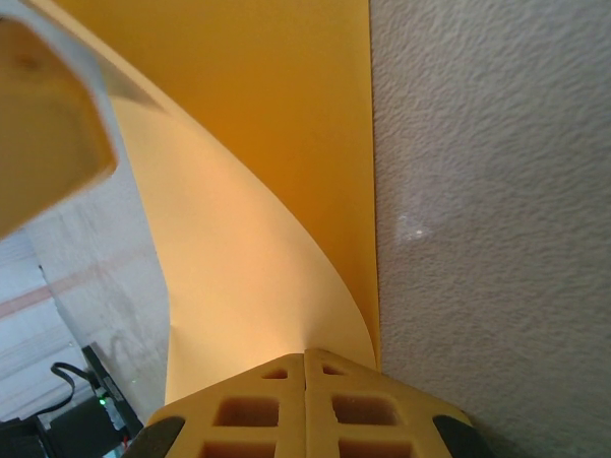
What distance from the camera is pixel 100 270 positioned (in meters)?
0.25

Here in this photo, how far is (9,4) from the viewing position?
0.536 feet

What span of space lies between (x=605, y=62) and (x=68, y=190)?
0.07m

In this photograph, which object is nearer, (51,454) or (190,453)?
(190,453)

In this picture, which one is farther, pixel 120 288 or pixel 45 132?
pixel 120 288

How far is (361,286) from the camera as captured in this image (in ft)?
0.23

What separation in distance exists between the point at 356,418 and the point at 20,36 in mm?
95

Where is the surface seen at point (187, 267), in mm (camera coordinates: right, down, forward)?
(-38, 12, 130)

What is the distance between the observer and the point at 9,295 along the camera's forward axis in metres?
0.63

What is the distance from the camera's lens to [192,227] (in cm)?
11.4

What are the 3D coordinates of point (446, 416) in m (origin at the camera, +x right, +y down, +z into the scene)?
(0.023, 0.030, 0.064)

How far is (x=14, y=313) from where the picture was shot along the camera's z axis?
2.113 ft

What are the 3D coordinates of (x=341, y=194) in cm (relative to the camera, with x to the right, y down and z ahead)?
(0.6, -0.5, 6.3)

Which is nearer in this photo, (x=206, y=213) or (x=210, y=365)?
(x=206, y=213)

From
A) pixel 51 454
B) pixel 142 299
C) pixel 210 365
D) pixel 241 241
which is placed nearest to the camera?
pixel 241 241

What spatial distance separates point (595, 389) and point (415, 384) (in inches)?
1.15

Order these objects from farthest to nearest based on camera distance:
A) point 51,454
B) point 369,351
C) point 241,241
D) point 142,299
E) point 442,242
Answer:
point 51,454 > point 142,299 > point 241,241 > point 369,351 > point 442,242

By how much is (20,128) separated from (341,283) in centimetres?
5.5

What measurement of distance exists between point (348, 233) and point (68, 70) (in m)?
0.06

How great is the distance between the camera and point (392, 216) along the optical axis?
5.9cm

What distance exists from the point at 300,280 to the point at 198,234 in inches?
1.73

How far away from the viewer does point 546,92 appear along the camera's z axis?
0.04 metres

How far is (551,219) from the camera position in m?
0.04
